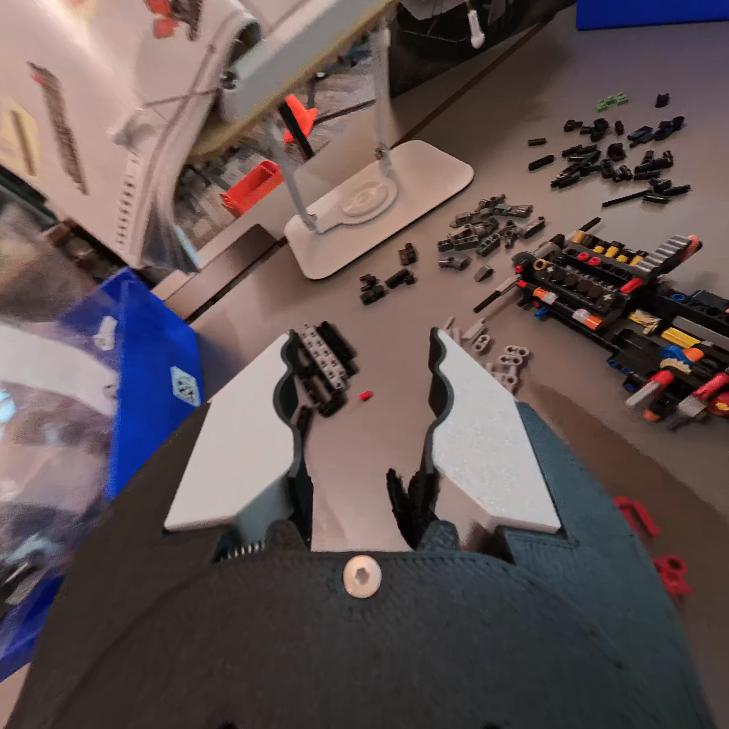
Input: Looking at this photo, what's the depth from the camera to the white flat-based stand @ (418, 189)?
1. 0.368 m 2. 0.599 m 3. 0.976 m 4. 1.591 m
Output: 1.
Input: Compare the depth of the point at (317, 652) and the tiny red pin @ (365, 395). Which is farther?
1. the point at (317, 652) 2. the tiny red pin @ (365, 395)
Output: 2.
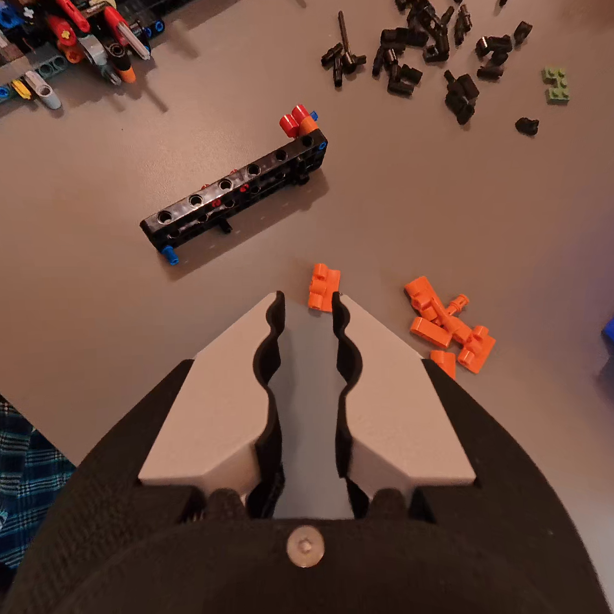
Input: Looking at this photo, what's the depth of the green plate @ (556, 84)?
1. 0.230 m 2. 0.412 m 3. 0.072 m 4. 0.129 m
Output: 1.
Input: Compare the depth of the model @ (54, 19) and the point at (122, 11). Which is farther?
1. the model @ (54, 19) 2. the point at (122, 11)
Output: 2.
